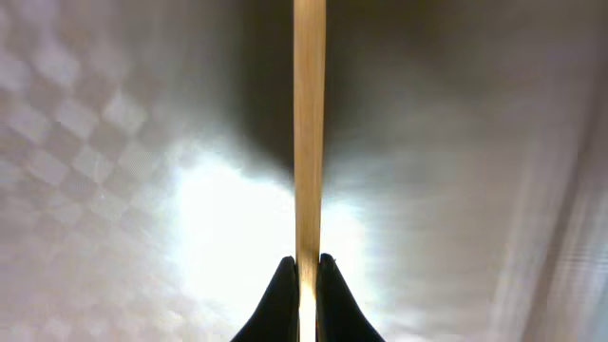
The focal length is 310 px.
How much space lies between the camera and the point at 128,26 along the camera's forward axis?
0.10 m

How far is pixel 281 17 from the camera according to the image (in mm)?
103

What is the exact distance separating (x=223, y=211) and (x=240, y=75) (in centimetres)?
5.5

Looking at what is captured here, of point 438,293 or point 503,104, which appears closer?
point 503,104

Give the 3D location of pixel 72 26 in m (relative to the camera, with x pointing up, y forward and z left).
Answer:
(0.048, 0.103, 0.077)

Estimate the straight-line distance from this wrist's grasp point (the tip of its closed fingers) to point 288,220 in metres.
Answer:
0.04

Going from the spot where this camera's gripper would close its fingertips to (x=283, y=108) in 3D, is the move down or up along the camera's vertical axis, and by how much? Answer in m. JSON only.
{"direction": "up", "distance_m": 0.057}

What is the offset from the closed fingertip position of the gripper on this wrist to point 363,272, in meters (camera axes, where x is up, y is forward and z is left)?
(-0.012, 0.046, -0.029)

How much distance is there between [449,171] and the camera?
0.12 m

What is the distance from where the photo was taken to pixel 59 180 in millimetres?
123

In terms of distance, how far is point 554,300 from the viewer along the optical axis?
0.15 m

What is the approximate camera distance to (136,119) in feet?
0.38

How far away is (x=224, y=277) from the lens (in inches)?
5.56

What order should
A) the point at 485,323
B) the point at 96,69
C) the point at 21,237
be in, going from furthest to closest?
the point at 485,323, the point at 21,237, the point at 96,69

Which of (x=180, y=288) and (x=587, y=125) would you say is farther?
(x=180, y=288)

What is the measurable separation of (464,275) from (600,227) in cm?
5.8

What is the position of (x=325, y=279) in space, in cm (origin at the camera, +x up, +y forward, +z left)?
(-2.8, 7.8, -0.6)

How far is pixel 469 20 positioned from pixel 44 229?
0.19m

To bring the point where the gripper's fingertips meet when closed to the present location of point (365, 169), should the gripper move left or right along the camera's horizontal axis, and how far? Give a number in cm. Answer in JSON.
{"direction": "right", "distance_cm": 2.6}

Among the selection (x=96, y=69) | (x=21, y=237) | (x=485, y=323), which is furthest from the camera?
(x=485, y=323)

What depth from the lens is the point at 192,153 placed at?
0.12 m

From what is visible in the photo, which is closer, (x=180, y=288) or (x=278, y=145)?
(x=278, y=145)

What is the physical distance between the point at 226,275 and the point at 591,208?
158 millimetres

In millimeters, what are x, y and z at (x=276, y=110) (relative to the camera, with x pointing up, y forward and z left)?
(22, 114, 9)

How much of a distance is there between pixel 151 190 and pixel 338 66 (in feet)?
0.29

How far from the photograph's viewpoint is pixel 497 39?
106 mm

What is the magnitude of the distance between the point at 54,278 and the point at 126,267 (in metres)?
0.04
